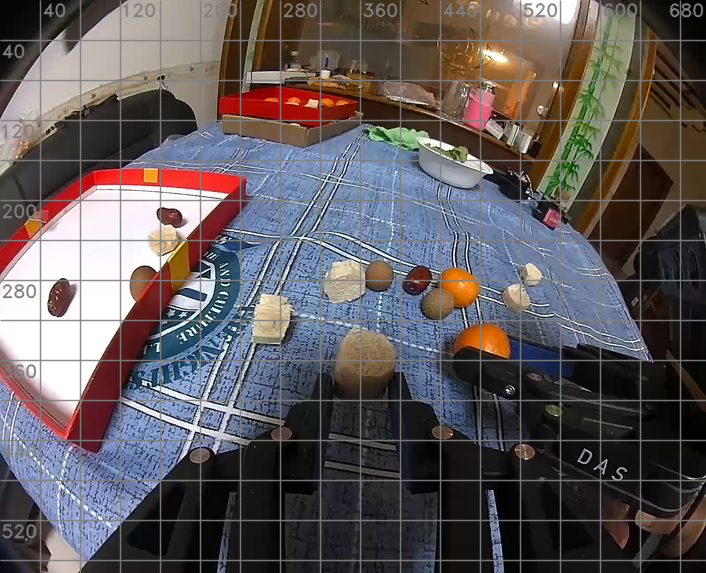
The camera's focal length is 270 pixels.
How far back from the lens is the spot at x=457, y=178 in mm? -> roughly 382 millimetres
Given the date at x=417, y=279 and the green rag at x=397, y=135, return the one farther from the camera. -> the green rag
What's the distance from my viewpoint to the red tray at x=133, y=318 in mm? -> roughly 111 millimetres
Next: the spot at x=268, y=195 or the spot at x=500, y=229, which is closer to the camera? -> the spot at x=268, y=195
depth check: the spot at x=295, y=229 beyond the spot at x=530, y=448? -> yes
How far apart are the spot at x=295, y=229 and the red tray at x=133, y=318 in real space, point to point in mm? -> roughly 155 millimetres
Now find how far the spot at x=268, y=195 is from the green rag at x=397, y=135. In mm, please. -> roughly 408 millimetres
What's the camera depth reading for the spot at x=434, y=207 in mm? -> roughly 322 millimetres
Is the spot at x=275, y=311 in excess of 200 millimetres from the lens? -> no
